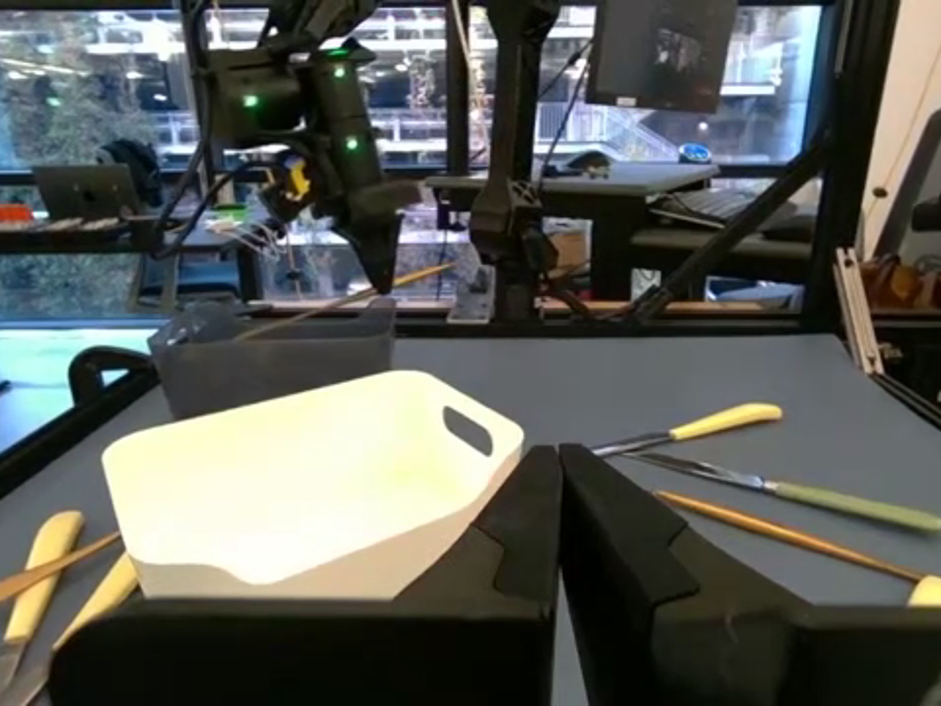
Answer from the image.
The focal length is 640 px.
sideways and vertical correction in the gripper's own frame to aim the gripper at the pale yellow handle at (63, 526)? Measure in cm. Left 27.4 centimeters / down 17.1 centimeters.
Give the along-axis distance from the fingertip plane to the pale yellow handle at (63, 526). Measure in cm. 23.0 centimeters.
